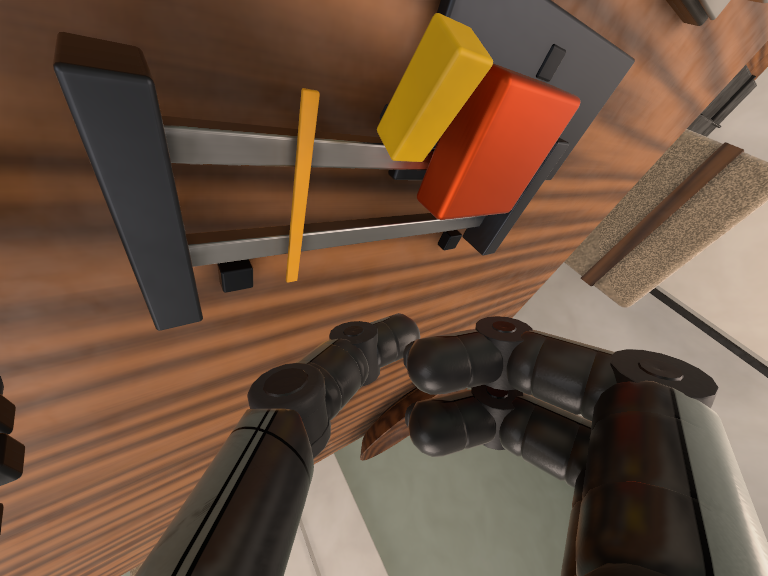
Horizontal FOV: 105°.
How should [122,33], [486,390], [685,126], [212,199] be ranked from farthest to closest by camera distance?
[685,126], [212,199], [122,33], [486,390]

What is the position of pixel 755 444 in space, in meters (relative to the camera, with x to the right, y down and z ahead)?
(2.433, 1.025, 1.913)

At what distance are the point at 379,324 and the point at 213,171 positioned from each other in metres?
0.140

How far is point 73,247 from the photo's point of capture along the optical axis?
6.31 inches

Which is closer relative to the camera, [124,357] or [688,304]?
[124,357]

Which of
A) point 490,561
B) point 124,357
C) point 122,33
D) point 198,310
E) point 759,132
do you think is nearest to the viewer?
point 122,33

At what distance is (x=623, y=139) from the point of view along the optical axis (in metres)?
0.434

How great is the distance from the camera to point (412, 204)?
0.935ft

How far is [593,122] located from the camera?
355 mm

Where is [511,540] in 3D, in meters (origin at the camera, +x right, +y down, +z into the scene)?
(1.205, 2.386, 2.760)

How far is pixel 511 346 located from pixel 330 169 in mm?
181

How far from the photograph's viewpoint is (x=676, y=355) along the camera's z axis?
2140mm

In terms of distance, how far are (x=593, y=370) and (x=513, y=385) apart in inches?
0.78

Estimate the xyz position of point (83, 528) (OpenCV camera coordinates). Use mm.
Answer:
(-408, 326, 396)

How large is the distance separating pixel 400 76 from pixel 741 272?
2.510m

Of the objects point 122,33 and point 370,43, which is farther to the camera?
point 370,43

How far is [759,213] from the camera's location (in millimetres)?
1575

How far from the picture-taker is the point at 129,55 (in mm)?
96

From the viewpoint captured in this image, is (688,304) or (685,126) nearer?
(685,126)

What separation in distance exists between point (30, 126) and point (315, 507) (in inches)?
118.43

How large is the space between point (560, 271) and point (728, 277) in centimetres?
104.5

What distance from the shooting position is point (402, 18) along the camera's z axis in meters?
0.167

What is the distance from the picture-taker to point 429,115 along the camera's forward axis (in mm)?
129
